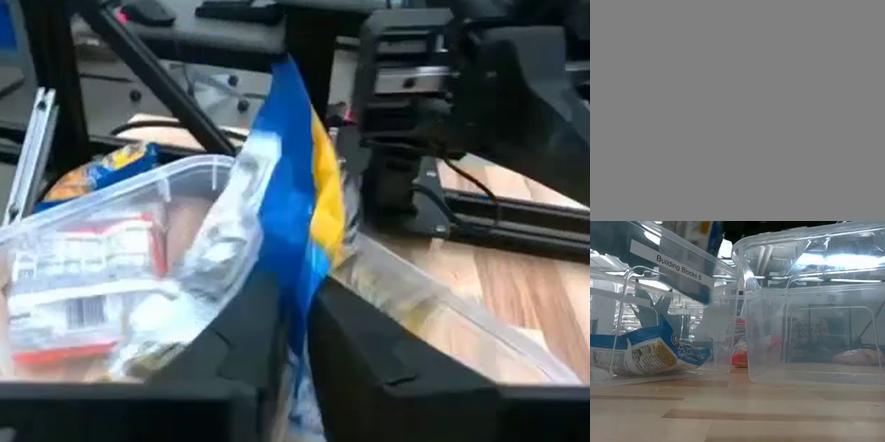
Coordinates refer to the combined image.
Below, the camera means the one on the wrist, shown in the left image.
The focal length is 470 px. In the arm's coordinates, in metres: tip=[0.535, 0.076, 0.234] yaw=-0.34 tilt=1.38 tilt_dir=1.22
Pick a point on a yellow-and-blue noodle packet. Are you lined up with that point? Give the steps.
Yellow-and-blue noodle packet: pixel (288, 194)
Where the gripper would land if it went straight down: (290, 289)
Gap right in the image: about -0.002 m
Gap up in the image: about 0.006 m
Image right, in the arm's axes = (cos(yaw), sin(yaw)) = (cos(-0.34), sin(-0.34)) = (0.943, -0.333)
Image up, in the arm's axes = (-sin(yaw), cos(yaw)) = (0.333, 0.943)
Move = gap right * image right + gap up * image up = -0.002 * (0.943, -0.333) + 0.006 * (0.333, 0.943) = (0.000, 0.006) m
New position = tip + move = (0.535, 0.076) + (0.000, 0.006) = (0.535, 0.082) m
Length of the move = sqrt(0.000^2 + 0.006^2) = 0.006 m
Lined up (within 0.02 m)? 0.006 < 0.02, so yes
